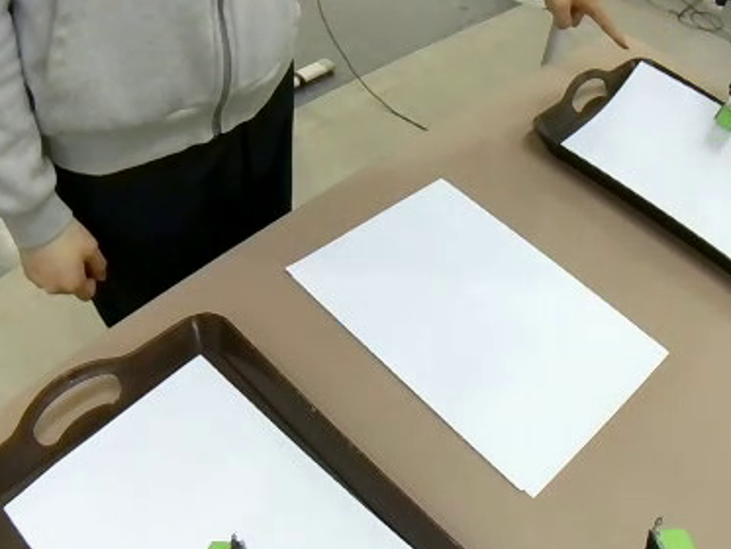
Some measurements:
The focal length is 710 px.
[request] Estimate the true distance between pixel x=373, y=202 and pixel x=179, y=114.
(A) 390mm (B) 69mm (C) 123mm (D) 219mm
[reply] D
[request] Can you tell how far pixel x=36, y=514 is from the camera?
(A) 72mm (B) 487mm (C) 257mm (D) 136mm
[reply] B
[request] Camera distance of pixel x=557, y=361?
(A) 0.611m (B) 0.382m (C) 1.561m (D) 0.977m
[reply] A
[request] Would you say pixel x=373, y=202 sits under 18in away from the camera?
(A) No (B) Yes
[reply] A
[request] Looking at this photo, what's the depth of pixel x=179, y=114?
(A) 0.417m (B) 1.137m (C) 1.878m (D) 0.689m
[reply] D
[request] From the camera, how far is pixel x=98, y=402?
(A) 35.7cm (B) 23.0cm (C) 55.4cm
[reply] C
